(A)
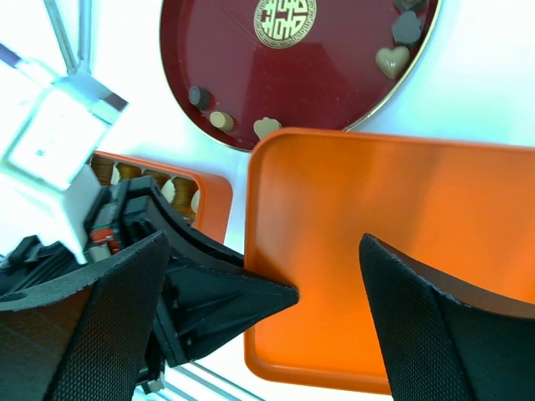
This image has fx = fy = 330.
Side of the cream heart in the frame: right.
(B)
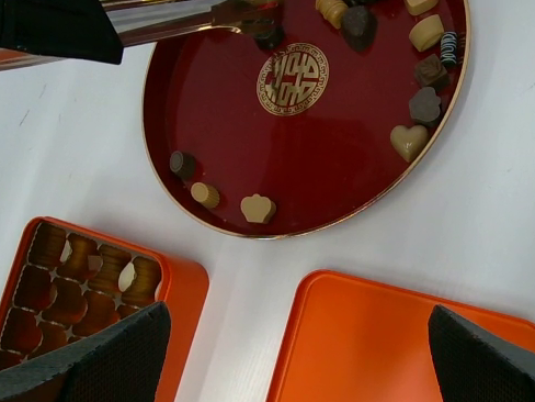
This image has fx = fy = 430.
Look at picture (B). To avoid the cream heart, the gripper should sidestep left.
